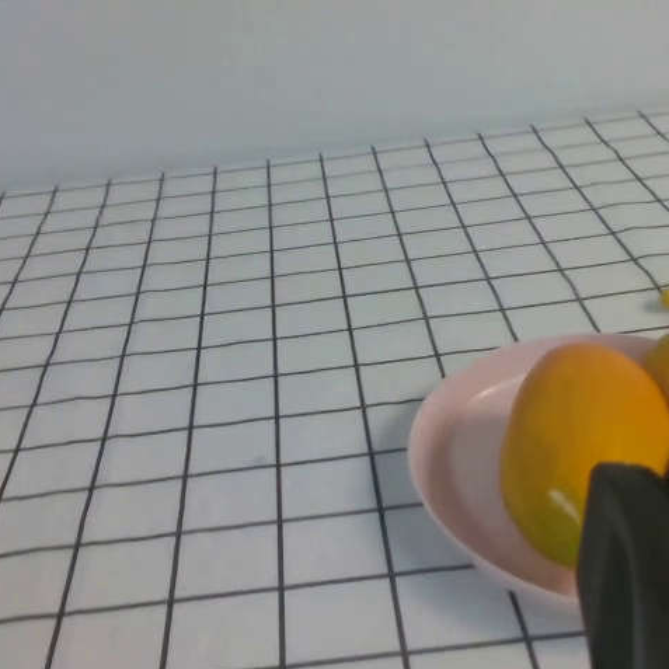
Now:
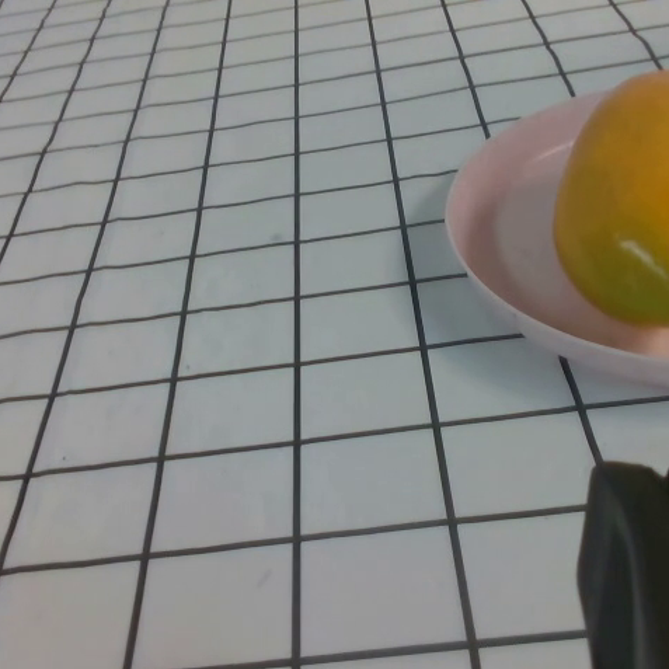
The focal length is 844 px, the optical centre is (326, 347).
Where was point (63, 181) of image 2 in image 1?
[66, 395]
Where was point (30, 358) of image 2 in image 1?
[38, 577]
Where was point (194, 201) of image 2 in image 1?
[185, 420]
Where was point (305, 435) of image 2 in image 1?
[289, 660]
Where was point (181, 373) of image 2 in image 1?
[177, 595]
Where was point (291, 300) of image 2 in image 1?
[274, 524]
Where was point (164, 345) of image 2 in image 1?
[163, 565]
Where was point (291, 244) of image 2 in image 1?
[273, 467]
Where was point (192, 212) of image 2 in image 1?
[184, 431]
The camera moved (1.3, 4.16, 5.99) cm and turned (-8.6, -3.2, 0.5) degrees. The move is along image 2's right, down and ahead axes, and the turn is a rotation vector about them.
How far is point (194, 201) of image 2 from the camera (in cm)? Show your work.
In image 1: (185, 420)
Lens distortion: small
Without the rotation = (185, 420) rotated by (8.6, 3.2, -0.5) degrees = (233, 294)
Parallax in y = 294 - 201 = 93 px
Pixels from centre = 294 - 347 = -53 px
Depth = (focal length * move down - pixels from centre * move ahead) / parallax = (844 * 4.16 - (-53) * 5.99) / 93 = (3511.04 - (-317.47)) / 93 = 3828.51 / 93 = 41.2 cm
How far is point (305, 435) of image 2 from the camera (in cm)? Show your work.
In image 1: (289, 660)
Lens distortion: small
Without the rotation = (289, 660) rotated by (8.6, 3.2, -0.5) degrees = (339, 522)
Parallax in y = 522 - 435 = 87 px
Pixels from centre = 522 - 347 = 175 px
Depth = (focal length * move down - pixels from centre * move ahead) / parallax = (844 * 4.16 - 175 * 5.99) / 87 = (3511.04 - 1048.25) / 87 = 2462.79 / 87 = 28.3 cm
